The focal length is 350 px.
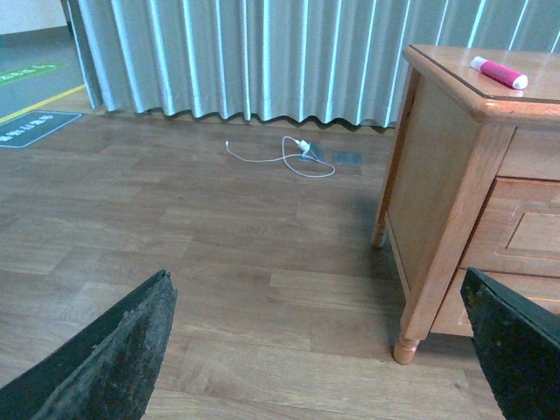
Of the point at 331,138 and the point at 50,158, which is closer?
the point at 50,158

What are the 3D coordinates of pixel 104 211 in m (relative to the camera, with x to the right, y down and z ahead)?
(-0.551, -0.012, 1.091)

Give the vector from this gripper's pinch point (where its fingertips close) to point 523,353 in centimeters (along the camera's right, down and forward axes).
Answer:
(4.3, 1.2, -2.6)

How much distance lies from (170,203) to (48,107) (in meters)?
1.297

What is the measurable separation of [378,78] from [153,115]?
1163mm

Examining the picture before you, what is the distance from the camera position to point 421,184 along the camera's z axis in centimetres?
62.1

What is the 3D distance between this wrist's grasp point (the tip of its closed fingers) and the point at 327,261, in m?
0.854

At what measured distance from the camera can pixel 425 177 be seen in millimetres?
599

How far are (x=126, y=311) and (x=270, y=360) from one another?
66.1cm

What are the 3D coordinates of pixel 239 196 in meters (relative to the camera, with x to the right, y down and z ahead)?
(-0.139, -0.064, 1.199)

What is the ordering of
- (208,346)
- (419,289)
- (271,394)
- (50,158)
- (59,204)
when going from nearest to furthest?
(419,289)
(271,394)
(208,346)
(59,204)
(50,158)

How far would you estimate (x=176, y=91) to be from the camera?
1755 millimetres

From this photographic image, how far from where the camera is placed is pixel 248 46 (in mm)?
1589

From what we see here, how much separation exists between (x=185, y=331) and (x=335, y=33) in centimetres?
140.0

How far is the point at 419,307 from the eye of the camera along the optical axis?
1.887 feet

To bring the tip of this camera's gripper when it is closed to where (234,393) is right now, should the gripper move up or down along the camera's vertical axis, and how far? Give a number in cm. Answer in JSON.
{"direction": "down", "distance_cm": 30.3}

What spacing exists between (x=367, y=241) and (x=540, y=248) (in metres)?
0.539

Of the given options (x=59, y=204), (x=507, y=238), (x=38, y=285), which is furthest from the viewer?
(x=59, y=204)

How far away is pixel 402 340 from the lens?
646 millimetres

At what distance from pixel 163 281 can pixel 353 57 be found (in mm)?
1770

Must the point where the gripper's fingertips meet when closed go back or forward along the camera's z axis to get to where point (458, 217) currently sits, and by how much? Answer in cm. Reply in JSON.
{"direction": "forward", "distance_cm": 36.6}

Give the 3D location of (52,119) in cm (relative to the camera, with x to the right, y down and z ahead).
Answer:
(-114.2, -48.1, 174.0)

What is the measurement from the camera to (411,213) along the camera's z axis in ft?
2.226

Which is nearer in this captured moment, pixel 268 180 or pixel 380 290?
pixel 380 290

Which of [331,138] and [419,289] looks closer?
[419,289]

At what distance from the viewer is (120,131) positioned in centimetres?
163.8

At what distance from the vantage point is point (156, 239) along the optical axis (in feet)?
3.245
